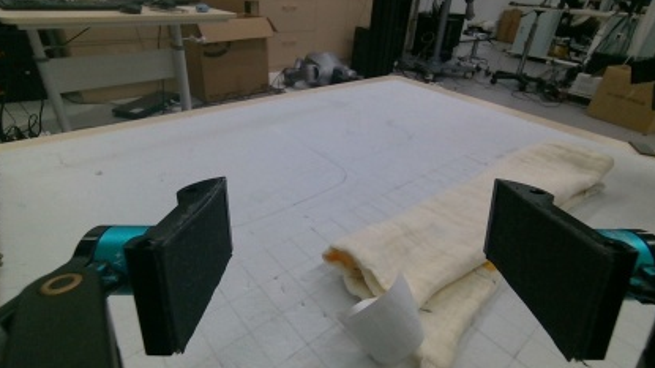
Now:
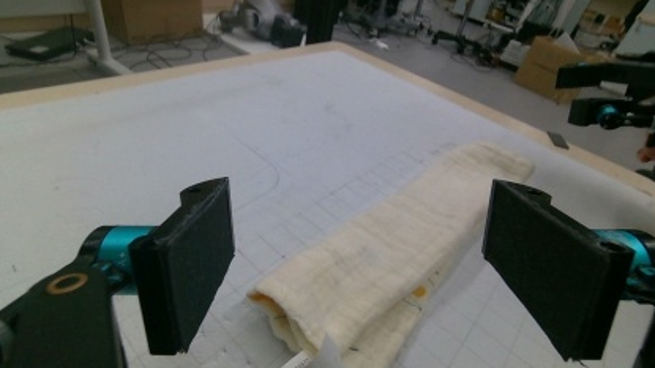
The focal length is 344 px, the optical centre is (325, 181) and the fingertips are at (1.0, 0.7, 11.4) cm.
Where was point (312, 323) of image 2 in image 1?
[384, 274]
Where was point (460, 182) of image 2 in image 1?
[528, 177]
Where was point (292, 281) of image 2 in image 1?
[365, 241]
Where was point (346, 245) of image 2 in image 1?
[414, 221]
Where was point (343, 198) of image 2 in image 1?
[408, 191]
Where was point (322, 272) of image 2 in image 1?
[393, 240]
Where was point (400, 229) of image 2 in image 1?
[467, 211]
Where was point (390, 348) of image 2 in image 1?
[465, 310]
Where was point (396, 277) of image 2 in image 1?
[467, 247]
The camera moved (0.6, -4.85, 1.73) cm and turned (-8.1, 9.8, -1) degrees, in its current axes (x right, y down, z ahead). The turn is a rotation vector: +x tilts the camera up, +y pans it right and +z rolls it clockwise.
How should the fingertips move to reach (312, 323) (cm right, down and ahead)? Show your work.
Match in image 1: (384, 274)
Lens distortion: small
With the camera's turn undone = (384, 274) rotated by (8.1, -9.8, 1) degrees = (323, 223)
Disparity in y = 223 - 323 = -100 px
Pixels from centre = 223 - 181 = 42 px
Depth = (focal length · move down - pixels from centre · move ahead) / disparity = (344 · (-4.85) - 42 · 1.73) / (-100) = (-1668.4 - 72.66) / (-100) = -1741.06 / (-100) = 17.4 cm
Right of the camera = (x - centre x) · depth / focal length = (312 - 325) · 17.4 / 344 = -0.7 cm
Down from the camera = (y - centre y) · depth / focal length = (323 - 181) · 17.4 / 344 = 7.2 cm
From the fingertips = (right, down, depth) - fingertips = (-0.7, 7.2, 17.4) - (1.0, 0.7, 11.4) = (-1.7, 6.5, 6.0) cm
Between the fingers? no
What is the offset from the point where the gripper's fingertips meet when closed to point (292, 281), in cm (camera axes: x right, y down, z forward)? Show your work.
Match in image 1: (365, 241)
Lens distortion: small
With the camera's turn undone = (365, 241) rotated by (8.1, -9.8, 1) degrees = (305, 192)
Disparity in y = 192 - 281 = -89 px
Pixels from centre = 192 - 181 = 11 px
Depth = (focal length · move down - pixels from centre · move ahead) / disparity = (344 · (-4.85) - 11 · 1.73) / (-89) = (-1668.4 - 19.03) / (-89) = -1687.43 / (-89) = 19.0 cm
Right of the camera = (x - centre x) · depth / focal length = (292 - 325) · 19.0 / 344 = -1.8 cm
Down from the camera = (y - centre y) · depth / focal length = (281 - 181) · 19.0 / 344 = 5.5 cm
From the fingertips = (right, down, depth) - fingertips = (-1.8, 5.5, 19.0) - (1.0, 0.7, 11.4) = (-2.8, 4.8, 7.6) cm
Between the fingers? no
